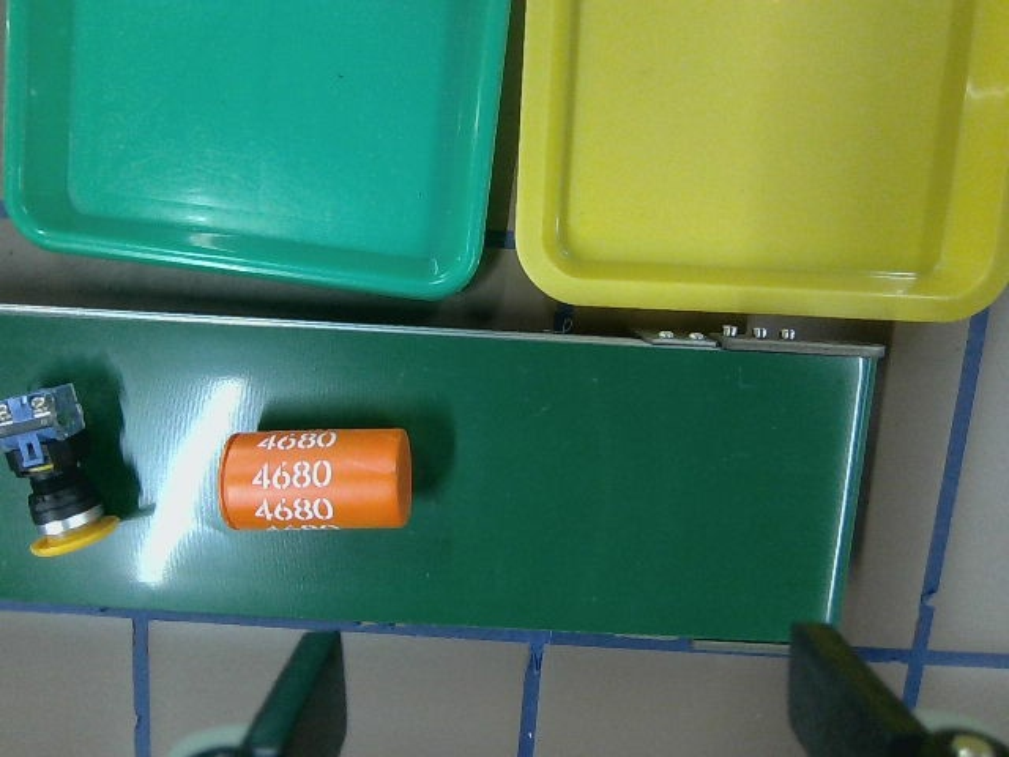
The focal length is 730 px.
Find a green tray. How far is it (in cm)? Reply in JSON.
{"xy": [295, 141], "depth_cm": 39.7}
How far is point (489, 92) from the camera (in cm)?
37.4
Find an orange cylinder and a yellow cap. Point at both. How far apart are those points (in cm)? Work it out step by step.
Orange cylinder: pixel (327, 477), depth ~ 33.0 cm
Yellow cap: pixel (82, 536), depth ~ 35.1 cm
Offset across the image ~ 12.8 cm
Depth offset = 35.1 - 33.0 = 2.1 cm
Total distance = sqrt(offset across the image**2 + depth offset**2) = sqrt(12.8**2 + 2.1**2) = 13.0 cm
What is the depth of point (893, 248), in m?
0.41
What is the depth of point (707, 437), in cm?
35.8
